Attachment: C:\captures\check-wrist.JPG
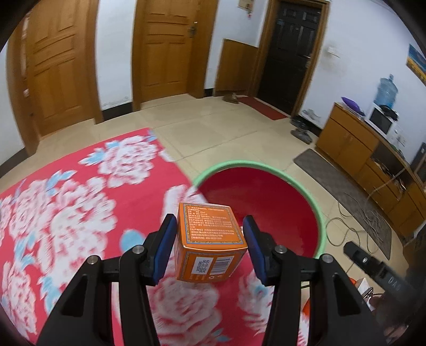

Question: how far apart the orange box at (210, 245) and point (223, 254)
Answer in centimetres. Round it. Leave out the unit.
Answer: 1

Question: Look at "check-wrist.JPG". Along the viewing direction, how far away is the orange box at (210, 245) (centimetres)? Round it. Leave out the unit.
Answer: 10

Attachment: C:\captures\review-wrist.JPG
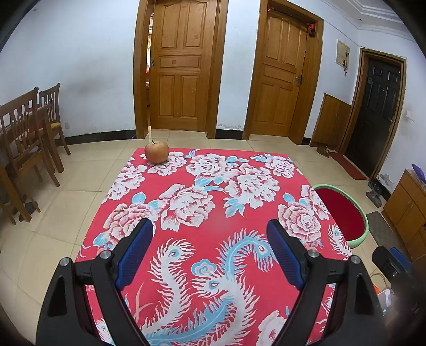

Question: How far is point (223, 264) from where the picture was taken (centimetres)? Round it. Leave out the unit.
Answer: 23

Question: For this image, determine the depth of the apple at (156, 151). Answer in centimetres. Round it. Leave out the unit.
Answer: 42

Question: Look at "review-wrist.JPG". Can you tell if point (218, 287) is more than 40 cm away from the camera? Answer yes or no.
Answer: No

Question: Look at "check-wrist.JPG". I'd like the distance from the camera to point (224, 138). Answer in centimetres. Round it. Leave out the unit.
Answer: 140

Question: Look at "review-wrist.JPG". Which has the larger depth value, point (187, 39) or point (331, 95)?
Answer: point (331, 95)

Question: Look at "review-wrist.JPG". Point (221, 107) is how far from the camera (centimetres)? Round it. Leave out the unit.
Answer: 179

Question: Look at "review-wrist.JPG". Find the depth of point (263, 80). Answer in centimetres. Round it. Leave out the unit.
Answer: 182

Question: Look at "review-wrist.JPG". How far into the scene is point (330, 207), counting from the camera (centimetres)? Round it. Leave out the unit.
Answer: 47

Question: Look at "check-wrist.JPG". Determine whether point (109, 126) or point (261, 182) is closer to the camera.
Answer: point (261, 182)

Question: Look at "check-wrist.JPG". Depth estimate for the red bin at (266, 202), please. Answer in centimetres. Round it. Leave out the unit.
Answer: 36

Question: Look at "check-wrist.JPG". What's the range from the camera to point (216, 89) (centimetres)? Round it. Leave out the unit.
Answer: 213

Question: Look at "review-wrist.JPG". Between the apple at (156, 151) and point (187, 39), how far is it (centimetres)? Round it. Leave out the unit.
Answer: 189

